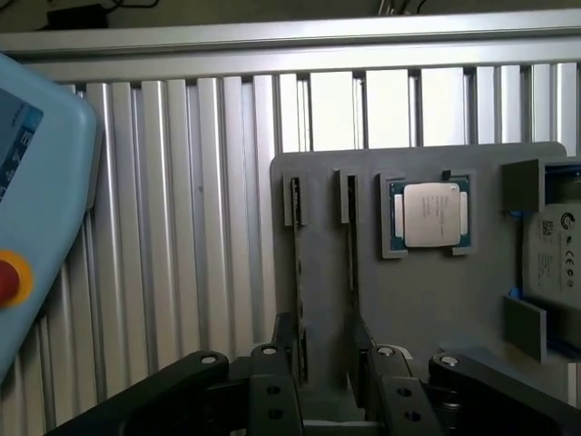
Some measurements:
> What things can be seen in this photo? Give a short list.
Processor chip, hard drive, two upright memory sticks, grey holder plate, teach pendant, black gripper, ridged metal table
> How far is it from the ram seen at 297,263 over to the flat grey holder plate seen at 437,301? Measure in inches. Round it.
Approximately 4 in.
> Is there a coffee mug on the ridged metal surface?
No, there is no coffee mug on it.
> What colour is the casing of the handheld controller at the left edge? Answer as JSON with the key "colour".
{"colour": "light blue"}
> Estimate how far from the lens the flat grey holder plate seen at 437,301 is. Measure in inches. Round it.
Approximately 10 in.
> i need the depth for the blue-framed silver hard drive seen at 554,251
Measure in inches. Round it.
Approximately 8 in.
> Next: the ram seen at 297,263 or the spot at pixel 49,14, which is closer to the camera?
The ram seen at 297,263.
